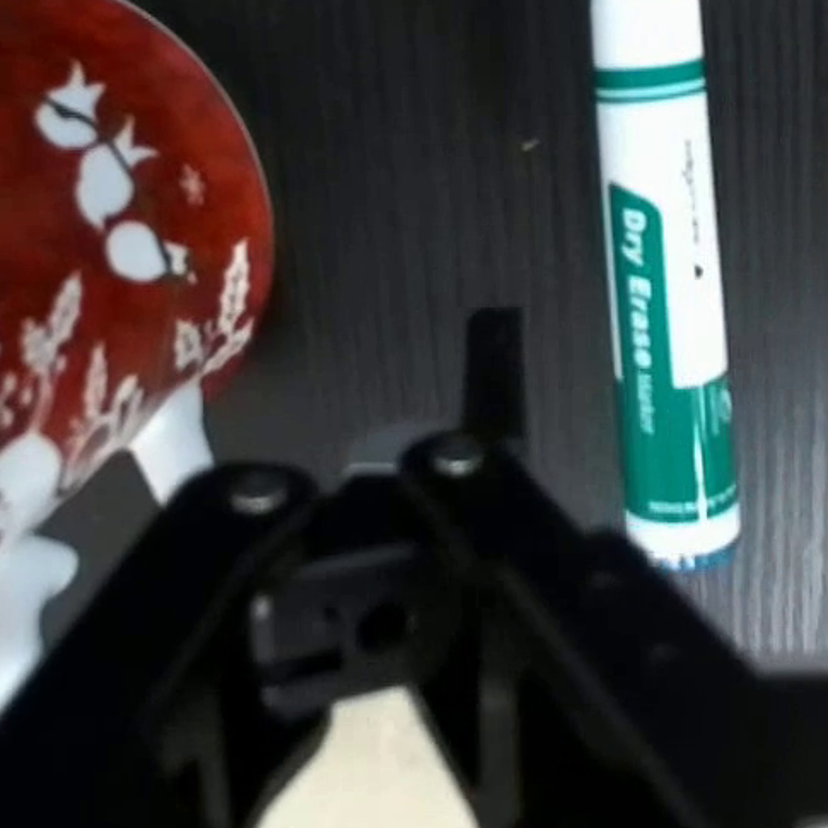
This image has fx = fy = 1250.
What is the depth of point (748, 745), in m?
0.08
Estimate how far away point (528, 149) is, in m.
0.22
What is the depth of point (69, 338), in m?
0.17
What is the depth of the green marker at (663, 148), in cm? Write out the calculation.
Real size ≈ 1.6 cm
Opposite edges: (597, 153), (710, 145)
Apparent size = √((710 - 597)² + (153 - 145)²) = 113 px
Depth = focal length · real size / apparent size = 1250 · 1.6 / 113 = 17.7 cm
